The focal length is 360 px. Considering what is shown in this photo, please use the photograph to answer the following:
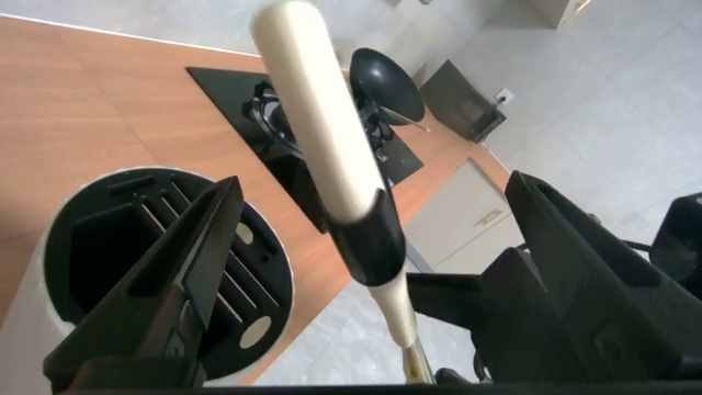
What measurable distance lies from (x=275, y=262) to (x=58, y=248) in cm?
11.9

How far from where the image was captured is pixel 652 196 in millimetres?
1454

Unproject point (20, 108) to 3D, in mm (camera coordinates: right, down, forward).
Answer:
(-369, -104, 384)

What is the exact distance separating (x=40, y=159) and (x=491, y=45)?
168.4cm

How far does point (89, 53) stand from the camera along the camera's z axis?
50.6 cm

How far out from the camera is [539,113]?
1569 mm

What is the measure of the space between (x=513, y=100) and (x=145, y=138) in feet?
5.101

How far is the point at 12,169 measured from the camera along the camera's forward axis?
337 millimetres

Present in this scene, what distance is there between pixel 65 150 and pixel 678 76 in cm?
187.1

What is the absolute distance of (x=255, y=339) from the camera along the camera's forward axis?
0.197m

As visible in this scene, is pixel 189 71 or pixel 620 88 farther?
pixel 620 88

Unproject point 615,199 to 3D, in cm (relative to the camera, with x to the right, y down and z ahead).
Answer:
(114.3, -0.9, 150.7)

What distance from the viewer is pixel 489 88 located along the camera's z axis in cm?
163.5

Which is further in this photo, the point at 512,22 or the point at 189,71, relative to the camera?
the point at 512,22

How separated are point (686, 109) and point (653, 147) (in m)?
0.168

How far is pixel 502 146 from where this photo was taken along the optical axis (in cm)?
168.2

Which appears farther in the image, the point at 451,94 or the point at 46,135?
the point at 451,94

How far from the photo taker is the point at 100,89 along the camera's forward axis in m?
0.486

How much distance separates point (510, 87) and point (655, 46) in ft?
1.702

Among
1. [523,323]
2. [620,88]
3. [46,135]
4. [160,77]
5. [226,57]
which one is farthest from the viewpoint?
[620,88]

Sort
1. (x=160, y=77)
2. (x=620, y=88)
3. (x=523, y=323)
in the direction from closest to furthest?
(x=523, y=323) < (x=160, y=77) < (x=620, y=88)

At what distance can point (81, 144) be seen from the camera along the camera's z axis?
1.350 feet

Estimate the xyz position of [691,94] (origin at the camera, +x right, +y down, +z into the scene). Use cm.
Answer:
(129.3, -40.4, 132.0)
